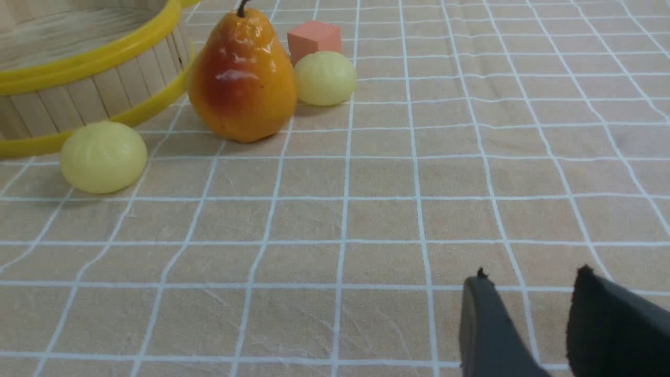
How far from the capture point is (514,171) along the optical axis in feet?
1.05

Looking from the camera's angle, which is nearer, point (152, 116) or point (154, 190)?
point (154, 190)

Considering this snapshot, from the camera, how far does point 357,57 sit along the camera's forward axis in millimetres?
447

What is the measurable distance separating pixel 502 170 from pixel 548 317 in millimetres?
114

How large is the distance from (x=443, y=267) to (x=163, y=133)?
0.790 feet

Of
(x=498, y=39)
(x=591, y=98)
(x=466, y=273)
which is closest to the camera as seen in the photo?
(x=466, y=273)

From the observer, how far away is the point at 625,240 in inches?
10.69

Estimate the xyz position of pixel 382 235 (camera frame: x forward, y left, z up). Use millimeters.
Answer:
(283, -23, -23)

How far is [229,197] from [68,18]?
1.006 feet

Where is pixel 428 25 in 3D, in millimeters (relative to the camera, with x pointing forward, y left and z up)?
(487, -86, 175)

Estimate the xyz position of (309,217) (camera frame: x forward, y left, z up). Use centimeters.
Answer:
(29.8, 2.3, -1.3)

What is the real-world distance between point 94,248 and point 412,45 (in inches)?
12.87

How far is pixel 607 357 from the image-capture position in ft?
0.31

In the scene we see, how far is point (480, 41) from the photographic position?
1.510ft

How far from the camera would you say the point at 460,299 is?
0.25 meters

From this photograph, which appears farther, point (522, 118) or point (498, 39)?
point (498, 39)

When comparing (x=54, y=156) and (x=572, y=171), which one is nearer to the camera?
(x=572, y=171)

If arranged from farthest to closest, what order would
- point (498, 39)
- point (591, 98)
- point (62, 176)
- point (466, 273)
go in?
point (498, 39)
point (591, 98)
point (62, 176)
point (466, 273)

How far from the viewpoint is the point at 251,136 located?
344 mm

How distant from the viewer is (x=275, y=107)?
333mm

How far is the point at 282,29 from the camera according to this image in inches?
19.70

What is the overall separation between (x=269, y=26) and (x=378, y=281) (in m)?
0.19

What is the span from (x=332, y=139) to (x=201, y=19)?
275 millimetres
